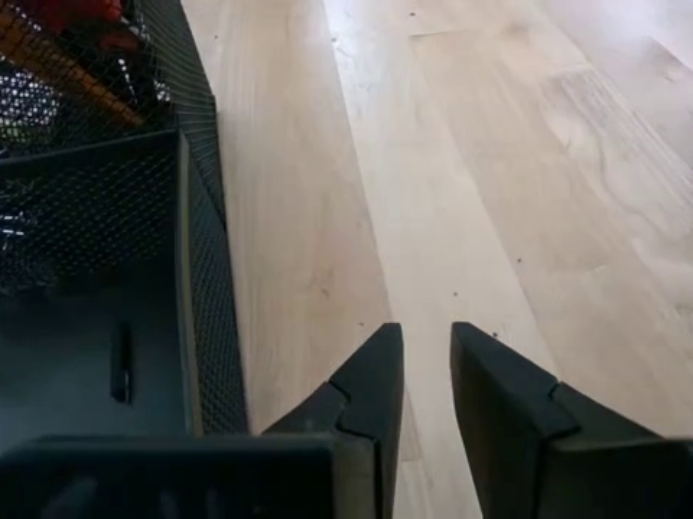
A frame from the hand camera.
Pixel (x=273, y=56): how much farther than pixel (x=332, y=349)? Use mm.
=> 133
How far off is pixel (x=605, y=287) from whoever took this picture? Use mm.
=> 157
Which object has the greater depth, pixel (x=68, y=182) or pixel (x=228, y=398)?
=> pixel (x=68, y=182)
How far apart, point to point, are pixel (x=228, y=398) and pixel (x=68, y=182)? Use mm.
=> 86
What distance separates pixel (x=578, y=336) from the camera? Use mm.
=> 146
